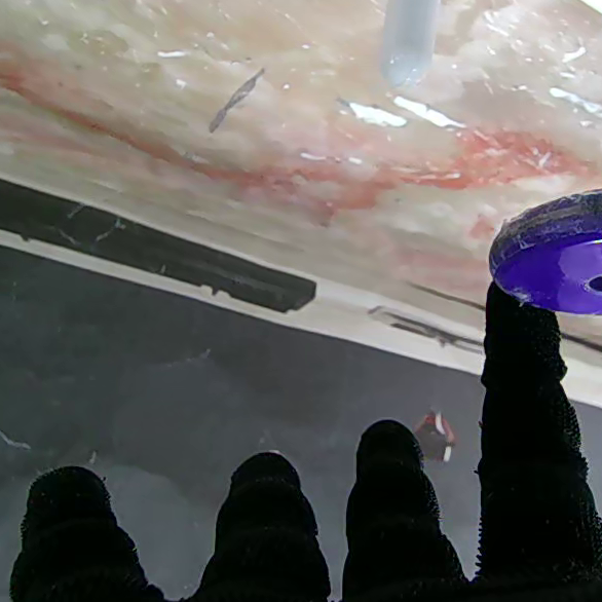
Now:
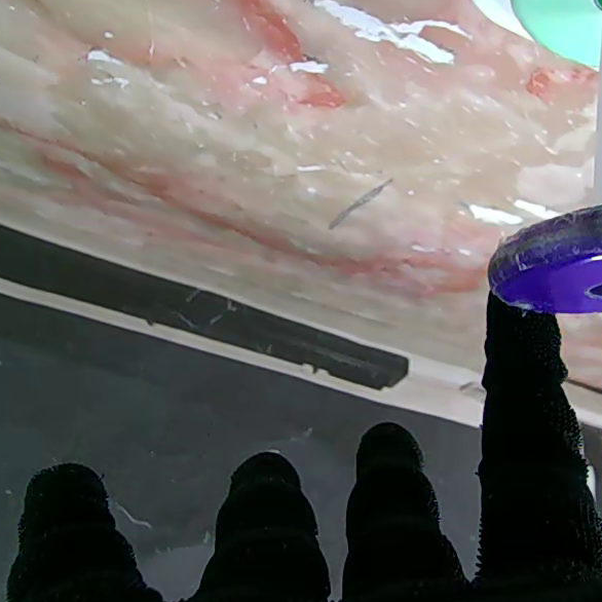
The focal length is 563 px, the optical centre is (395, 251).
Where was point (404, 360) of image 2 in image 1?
[311, 283]
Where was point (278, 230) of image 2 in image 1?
[157, 135]
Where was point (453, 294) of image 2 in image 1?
[352, 211]
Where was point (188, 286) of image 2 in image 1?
[70, 200]
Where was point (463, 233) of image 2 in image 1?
[350, 138]
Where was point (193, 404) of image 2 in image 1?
[77, 324]
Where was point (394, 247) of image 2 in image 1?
[283, 155]
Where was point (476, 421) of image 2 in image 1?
[383, 344]
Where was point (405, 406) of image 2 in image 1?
[311, 329]
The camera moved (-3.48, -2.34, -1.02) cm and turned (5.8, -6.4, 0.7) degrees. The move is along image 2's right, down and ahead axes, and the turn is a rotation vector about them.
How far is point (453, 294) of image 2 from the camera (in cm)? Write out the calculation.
Match in image 1: (352, 211)
Lens distortion: small
Corrected for the turn = (352, 211) rotated by (-5.8, 6.4, -0.7) degrees = (415, 268)
Shift in x = 415 - 453 = -38 px
Pixels from centre = 415 - 395 = 20 px
Depth = (focal length * move right - pixels from centre * move ahead) / shift = (563 * (-3.48) - 20 * (-1.02)) / (-38) = (-1959.24 - (-20.4)) / (-38) = -1938.84 / (-38) = 51.0 cm
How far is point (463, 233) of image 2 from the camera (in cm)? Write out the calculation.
Match in image 1: (350, 138)
Lens distortion: small
Corrected for the turn = (350, 138) rotated by (-5.8, 6.4, -0.7) degrees = (412, 197)
Shift in x = 412 - 463 = -51 px
Pixels from centre = 412 - 395 = 17 px
Depth = (focal length * move right - pixels from centre * move ahead) / shift = (563 * (-3.48) - 17 * (-1.02)) / (-51) = (-1959.24 - (-17.34)) / (-51) = -1941.9 / (-51) = 38.1 cm
